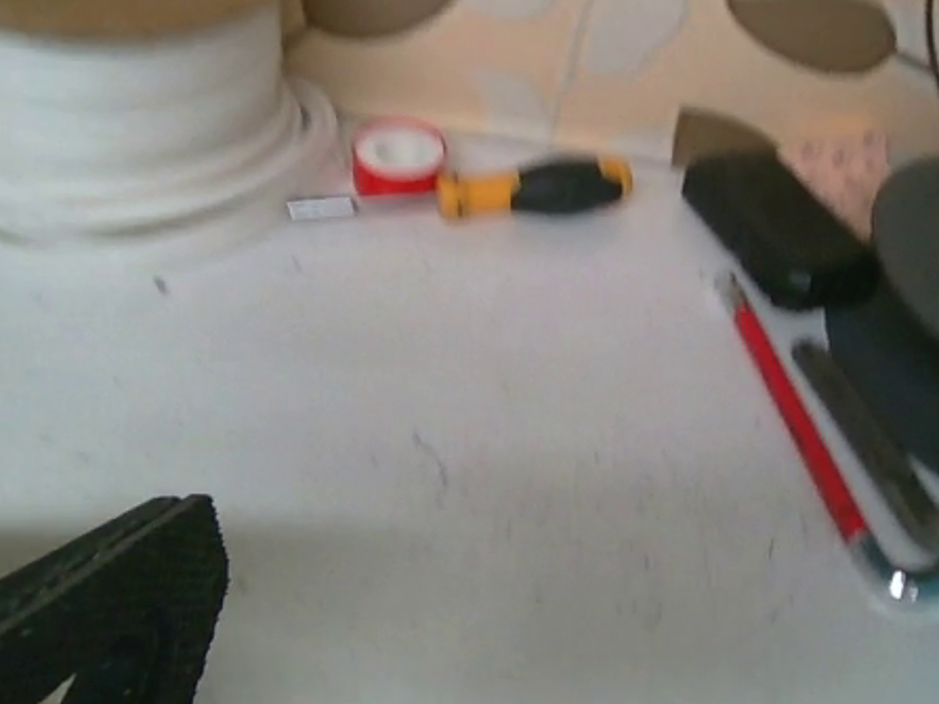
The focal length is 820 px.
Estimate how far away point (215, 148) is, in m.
0.385
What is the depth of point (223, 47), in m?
0.361
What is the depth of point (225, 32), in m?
0.358
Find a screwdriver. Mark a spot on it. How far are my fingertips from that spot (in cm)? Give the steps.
Where the fingertips would meet: pixel (596, 528), depth ≈ 9.6 cm
Screwdriver: pixel (568, 185), depth ≈ 44.4 cm
Forward = object depth - fingertip depth = 44.4 - 9.6 = 34.8 cm
Right of the fingertips ≈ -1.2 cm
Down from the fingertips ≈ -6.6 cm
Distance = sqrt(forward^2 + right^2 + down^2) = sqrt(34.8^2 + (-1.2)^2 + (-6.6)^2) = 35.4 cm
